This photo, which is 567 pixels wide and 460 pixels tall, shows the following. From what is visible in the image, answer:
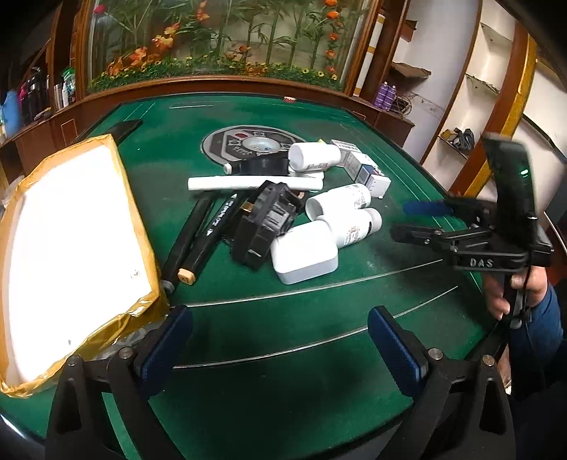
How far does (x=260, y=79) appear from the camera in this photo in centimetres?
101.6

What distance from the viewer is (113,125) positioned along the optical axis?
1.026 feet

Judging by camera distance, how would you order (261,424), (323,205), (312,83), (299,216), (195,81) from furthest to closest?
(312,83) → (195,81) → (299,216) → (323,205) → (261,424)

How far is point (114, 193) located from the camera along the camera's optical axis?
0.174m

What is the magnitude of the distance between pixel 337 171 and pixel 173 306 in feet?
0.969

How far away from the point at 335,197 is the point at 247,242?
0.367 ft

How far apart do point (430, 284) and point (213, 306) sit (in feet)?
0.759

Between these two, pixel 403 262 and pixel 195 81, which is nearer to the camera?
pixel 403 262

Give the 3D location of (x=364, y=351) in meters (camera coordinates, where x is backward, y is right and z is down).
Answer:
(-0.147, 0.067, 0.084)

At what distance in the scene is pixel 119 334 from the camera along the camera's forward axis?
0.094 metres

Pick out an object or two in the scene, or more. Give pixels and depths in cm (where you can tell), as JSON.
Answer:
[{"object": "black tape holder", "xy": [268, 219], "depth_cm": 14.7}, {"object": "white box", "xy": [305, 253], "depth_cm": 16.4}, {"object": "yellow-edged tray", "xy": [71, 248]}]

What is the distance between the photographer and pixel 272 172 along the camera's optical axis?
0.227 m

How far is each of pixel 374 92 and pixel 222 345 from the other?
70.25 inches

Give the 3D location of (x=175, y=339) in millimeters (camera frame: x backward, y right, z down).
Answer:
(-84, -48, 43)

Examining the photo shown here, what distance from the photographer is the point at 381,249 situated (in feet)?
0.743

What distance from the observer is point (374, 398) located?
121 mm

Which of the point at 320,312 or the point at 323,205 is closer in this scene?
the point at 320,312

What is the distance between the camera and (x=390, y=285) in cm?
19.5
